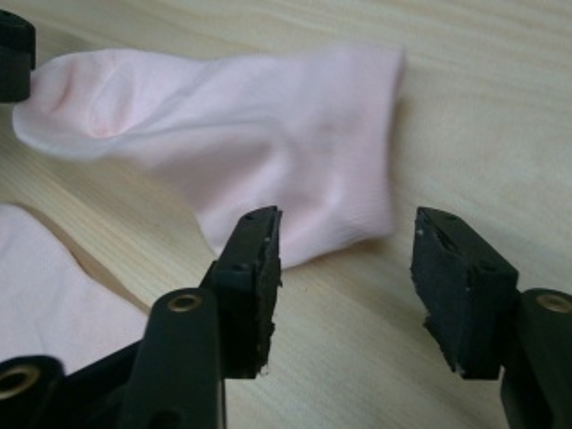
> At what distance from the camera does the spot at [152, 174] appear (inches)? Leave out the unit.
6.7
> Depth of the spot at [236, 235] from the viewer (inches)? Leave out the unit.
3.4
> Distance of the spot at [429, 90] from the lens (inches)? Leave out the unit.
5.6
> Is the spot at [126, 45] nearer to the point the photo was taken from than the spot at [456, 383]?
no
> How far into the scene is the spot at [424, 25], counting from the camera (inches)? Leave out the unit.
5.9
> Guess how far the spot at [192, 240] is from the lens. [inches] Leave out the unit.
6.3
